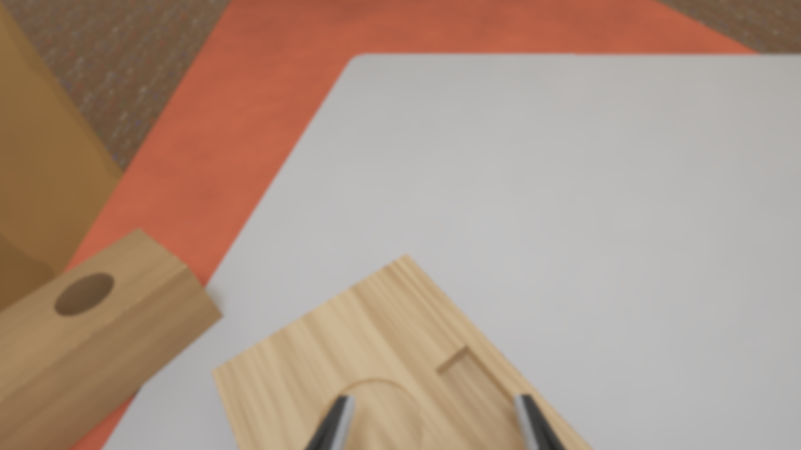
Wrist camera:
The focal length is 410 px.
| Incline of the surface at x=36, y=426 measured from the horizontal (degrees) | 90 |
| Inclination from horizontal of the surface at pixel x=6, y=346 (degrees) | 0 |
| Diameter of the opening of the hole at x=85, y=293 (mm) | 19 |
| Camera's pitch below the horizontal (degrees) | 45 |
